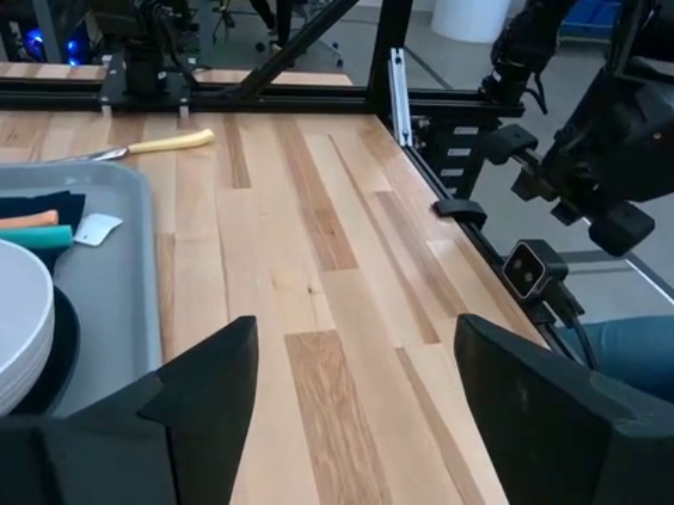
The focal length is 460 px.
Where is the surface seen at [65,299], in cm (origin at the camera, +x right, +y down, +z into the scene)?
(-19.8, 3.4, 32.3)

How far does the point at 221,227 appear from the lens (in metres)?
0.471

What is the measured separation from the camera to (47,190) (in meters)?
0.472

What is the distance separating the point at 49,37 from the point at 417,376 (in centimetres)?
212.3

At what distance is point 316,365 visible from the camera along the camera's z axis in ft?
1.161

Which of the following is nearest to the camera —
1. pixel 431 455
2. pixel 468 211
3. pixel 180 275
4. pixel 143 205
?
pixel 431 455

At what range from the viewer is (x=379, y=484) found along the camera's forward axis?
290 millimetres

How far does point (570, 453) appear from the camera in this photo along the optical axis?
6.7 cm

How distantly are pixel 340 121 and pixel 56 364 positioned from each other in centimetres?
54.8

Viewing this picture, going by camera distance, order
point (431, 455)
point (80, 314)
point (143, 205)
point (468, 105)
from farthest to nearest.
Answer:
point (468, 105) > point (143, 205) > point (80, 314) > point (431, 455)

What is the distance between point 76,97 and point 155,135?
0.133m

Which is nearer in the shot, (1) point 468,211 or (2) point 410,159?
(1) point 468,211

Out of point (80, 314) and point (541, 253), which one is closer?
point (80, 314)

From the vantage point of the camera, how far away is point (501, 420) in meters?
0.086

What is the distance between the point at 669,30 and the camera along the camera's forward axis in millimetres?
323

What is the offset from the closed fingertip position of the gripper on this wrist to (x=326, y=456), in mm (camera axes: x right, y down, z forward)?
(-13, 115, 189)

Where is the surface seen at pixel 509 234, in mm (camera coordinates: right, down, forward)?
(749, -76, 2011)

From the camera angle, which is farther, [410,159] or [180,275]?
[410,159]

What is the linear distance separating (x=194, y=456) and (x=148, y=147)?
0.566 m

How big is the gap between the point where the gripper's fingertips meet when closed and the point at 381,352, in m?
0.273

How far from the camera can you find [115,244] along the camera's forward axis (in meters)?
0.423

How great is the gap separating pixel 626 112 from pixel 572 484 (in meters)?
0.343

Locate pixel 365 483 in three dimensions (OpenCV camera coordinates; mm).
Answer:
(18, 148, 289)

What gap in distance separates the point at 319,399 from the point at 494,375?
26.2 centimetres

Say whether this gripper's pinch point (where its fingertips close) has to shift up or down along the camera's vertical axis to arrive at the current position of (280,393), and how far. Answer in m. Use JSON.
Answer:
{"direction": "down", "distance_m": 0.083}

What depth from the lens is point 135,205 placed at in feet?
1.515

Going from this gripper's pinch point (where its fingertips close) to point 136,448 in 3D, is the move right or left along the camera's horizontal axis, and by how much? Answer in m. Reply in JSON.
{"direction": "left", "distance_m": 0.028}
